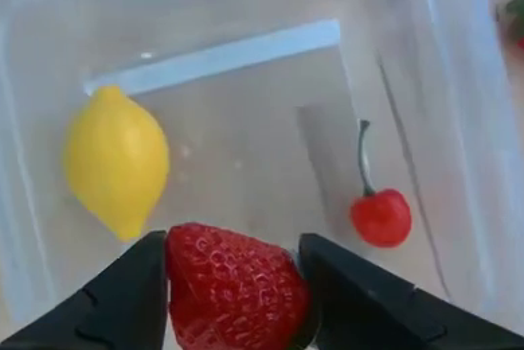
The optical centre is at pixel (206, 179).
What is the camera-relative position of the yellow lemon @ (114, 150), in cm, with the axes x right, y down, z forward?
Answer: [-3.3, -1.0, 16.6]
